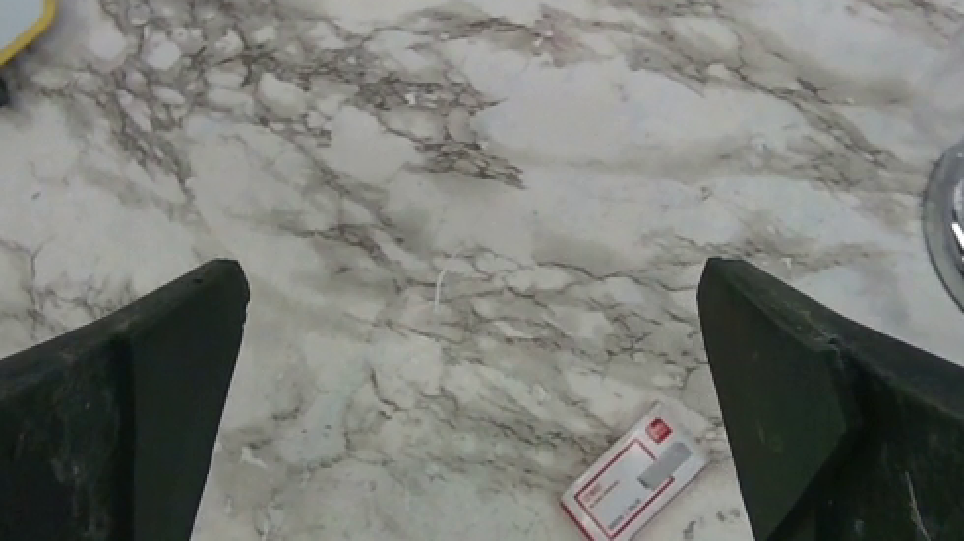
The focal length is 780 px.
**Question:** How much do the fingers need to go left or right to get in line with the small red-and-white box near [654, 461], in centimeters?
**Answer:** right by 7.9 cm

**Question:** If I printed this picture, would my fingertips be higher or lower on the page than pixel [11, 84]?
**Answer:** lower

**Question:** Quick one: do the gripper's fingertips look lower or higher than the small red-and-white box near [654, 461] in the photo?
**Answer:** higher

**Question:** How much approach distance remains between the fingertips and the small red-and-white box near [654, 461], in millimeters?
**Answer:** 52 mm

